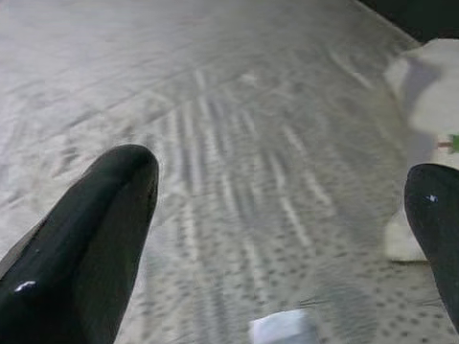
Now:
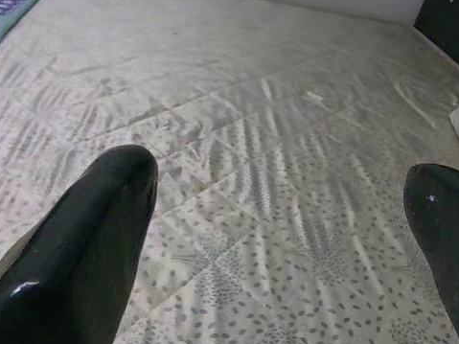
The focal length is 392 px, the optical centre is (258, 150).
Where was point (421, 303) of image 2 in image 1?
[345, 247]
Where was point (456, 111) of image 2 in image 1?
[389, 69]
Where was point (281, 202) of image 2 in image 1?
[210, 178]
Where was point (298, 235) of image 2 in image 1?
[227, 205]
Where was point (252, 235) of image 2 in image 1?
[181, 212]
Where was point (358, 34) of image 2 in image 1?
[296, 13]
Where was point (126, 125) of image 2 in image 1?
[59, 132]
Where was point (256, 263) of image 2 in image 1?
[184, 236]
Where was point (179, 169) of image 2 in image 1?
hidden
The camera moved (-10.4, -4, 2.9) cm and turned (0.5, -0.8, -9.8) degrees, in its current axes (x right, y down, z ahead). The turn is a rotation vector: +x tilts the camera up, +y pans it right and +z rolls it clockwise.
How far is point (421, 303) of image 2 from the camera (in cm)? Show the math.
In image 1: (345, 247)
Lens distortion: small
With the camera's turn undone = (345, 247) rotated by (-0.5, 0.8, 9.8) degrees = (333, 265)
Parallax in x = 333 − 421 = -88 px
Pixels from centre = 333 − 258 = 75 px
Depth = (focal length × move right − pixels from centre × move ahead) ÷ parallax = (392 × (-10.4) − 75 × 2.9) ÷ (-88) = (-4076.8 − 217.5) ÷ (-88) = -4294.3 ÷ (-88) = 48.8 cm
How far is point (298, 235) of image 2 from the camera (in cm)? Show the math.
In image 1: (227, 205)
Lens distortion: small
With the camera's turn undone = (227, 205) rotated by (-0.5, 0.8, 9.8) degrees = (223, 203)
Parallax in x = 223 − 298 = -75 px
Pixels from centre = 223 − 258 = -35 px
Depth = (focal length × move right − pixels from centre × move ahead) ÷ parallax = (392 × (-10.4) − (-35) × 2.9) ÷ (-75) = (-4076.8 − (-101.5)) ÷ (-75) = -3975.3 ÷ (-75) = 53.0 cm
